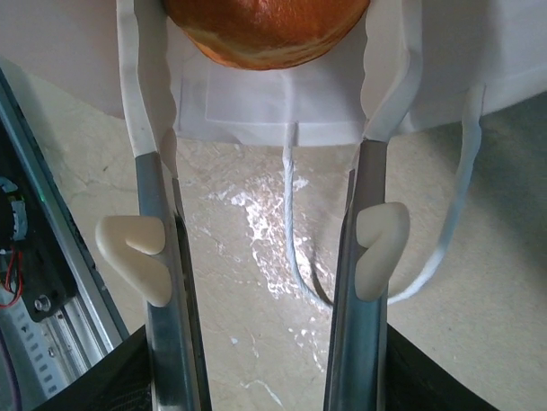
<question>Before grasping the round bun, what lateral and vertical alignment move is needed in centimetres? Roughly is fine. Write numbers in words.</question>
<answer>Left zero centimetres, then up seven centimetres</answer>
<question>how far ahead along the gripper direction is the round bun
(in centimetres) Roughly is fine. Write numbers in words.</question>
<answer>Six centimetres</answer>
